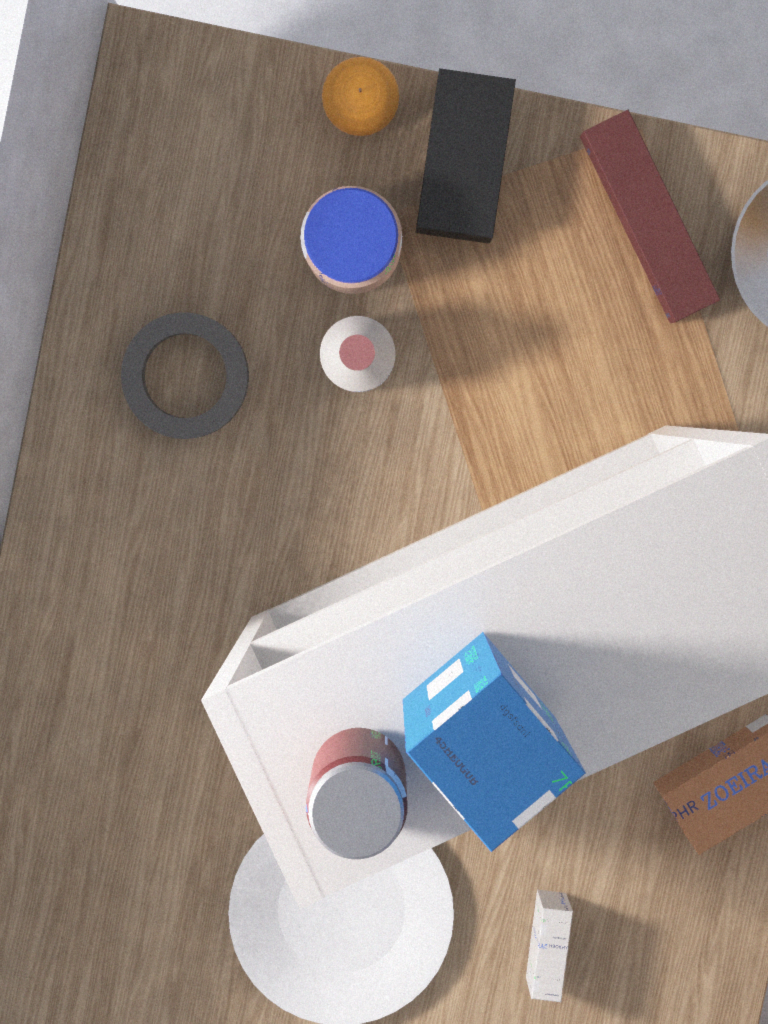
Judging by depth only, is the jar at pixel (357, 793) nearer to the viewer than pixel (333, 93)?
yes
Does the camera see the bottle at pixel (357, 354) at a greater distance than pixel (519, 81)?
no
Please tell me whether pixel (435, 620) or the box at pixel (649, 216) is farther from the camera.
the box at pixel (649, 216)
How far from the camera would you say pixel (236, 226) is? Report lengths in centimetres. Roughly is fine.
184 cm
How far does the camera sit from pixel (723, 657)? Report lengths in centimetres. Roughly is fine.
134 cm
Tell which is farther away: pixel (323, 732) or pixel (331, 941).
pixel (331, 941)
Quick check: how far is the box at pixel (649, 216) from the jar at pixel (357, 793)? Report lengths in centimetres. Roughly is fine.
77 cm
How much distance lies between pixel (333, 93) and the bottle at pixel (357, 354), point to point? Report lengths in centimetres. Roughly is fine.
25 cm
